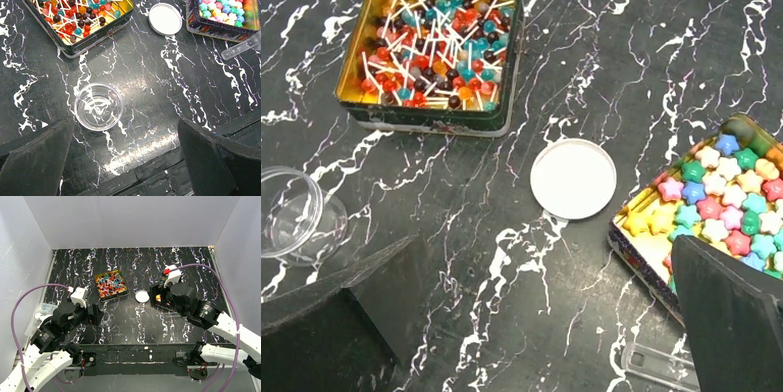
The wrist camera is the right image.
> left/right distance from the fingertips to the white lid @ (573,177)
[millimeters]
Right 24mm.
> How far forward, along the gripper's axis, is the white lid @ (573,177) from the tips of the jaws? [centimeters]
21.5cm.
